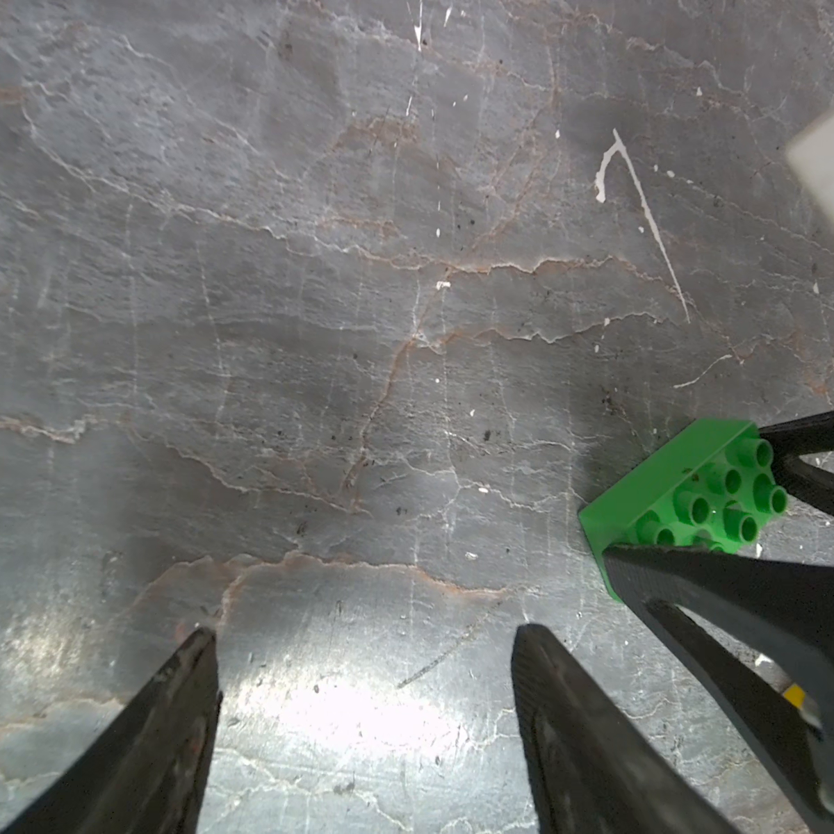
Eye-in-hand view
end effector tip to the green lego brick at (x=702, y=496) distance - 0.118 m
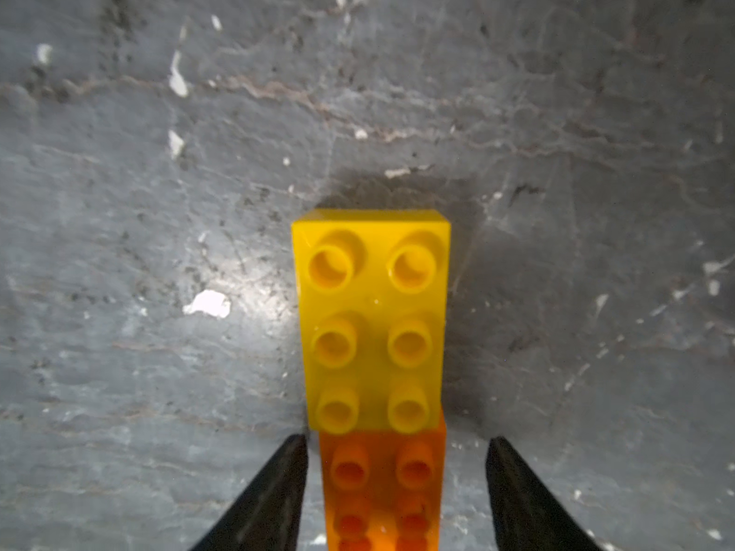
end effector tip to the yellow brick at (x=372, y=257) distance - 0.062 m
